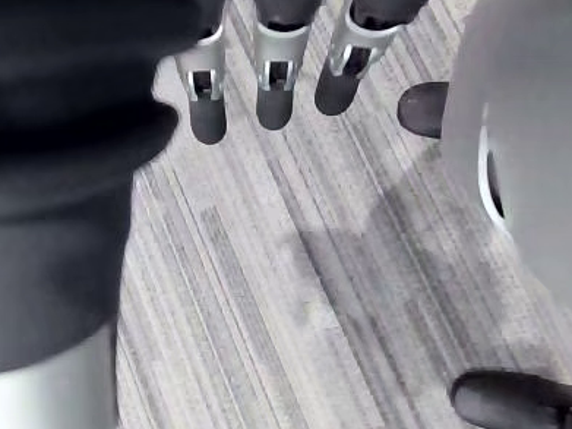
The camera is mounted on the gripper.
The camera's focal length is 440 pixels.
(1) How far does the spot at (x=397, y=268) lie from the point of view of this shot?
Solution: About 25.6 inches.
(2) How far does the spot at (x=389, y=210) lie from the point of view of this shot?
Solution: About 25.7 inches.
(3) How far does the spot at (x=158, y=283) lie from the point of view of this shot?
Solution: About 29.3 inches.
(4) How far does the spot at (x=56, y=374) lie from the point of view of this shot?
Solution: About 2.3 inches.
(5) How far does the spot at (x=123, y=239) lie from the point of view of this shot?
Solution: About 2.6 inches.
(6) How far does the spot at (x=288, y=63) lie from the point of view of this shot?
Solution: About 5.8 inches.
